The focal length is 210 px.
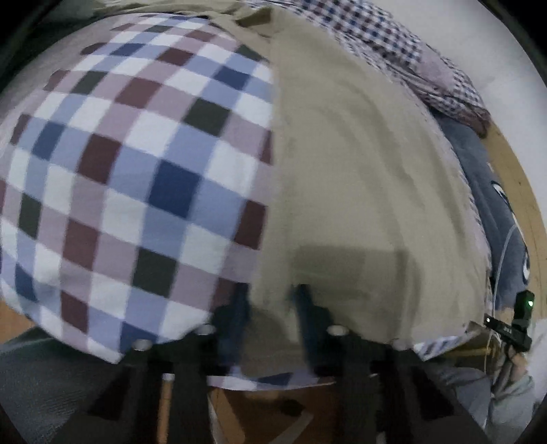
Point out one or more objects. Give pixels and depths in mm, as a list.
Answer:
- beige cloth (359, 177): 136 mm

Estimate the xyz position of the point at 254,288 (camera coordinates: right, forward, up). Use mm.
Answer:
(-8, 105, -26)

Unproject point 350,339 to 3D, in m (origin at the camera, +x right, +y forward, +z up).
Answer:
(0.032, 0.071, -0.040)

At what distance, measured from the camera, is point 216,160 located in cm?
10.9

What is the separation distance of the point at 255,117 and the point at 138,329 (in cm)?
14.5

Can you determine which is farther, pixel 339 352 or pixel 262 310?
pixel 262 310

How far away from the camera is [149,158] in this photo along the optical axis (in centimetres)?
9.2

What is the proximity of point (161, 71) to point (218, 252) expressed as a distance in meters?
0.134

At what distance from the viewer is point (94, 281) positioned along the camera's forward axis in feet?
0.256

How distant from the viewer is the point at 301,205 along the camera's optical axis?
0.401ft

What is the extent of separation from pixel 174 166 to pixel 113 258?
0.057 meters

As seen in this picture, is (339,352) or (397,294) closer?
(339,352)

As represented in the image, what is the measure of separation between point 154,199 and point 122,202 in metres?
0.017

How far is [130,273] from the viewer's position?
0.284 ft

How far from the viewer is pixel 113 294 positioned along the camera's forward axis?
0.082 m

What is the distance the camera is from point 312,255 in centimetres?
12.0

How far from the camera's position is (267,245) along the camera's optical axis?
0.364ft
